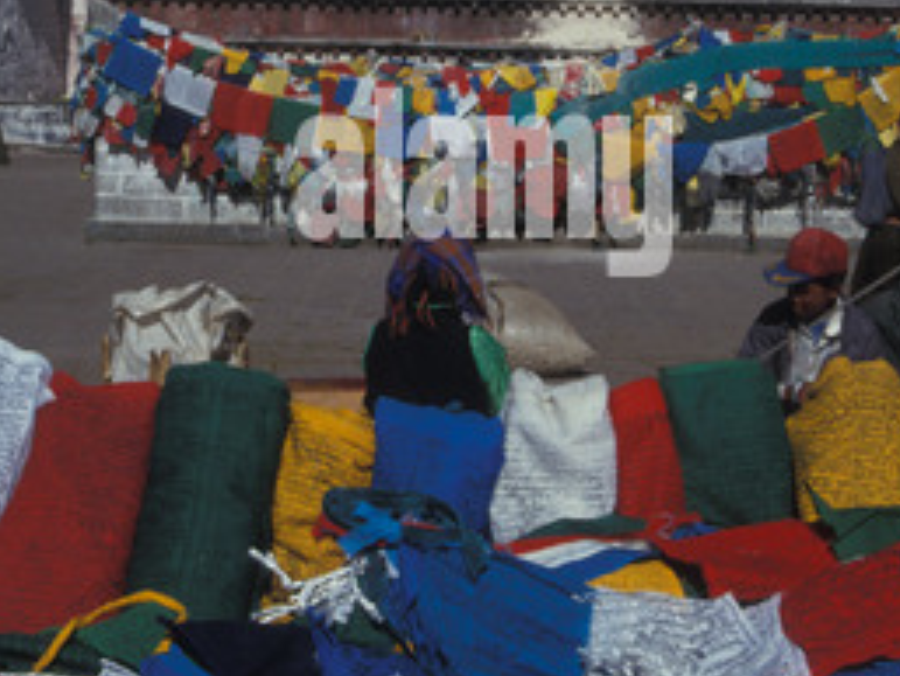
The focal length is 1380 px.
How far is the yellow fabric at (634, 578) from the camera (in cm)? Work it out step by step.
Edge pixels: (593, 581), (684, 589)
Real size ~ 24.5 cm
Size in pixels = sqrt((684 - 593)**2 + (589 - 581)**2) = 91 px
Distance = focal length * real size / size in pixels = 1380 * 24.5 / 91 = 371.5 cm
